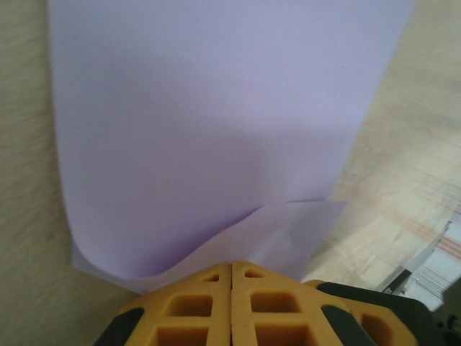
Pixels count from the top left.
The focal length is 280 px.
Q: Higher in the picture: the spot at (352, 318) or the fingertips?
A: In the picture, the fingertips appear higher than the spot at (352, 318).
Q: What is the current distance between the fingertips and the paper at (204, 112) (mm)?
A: Around 57 mm, I'd say.
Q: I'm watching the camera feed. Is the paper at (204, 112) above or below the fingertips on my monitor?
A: In the camera image, the paper at (204, 112) is above the fingertips.
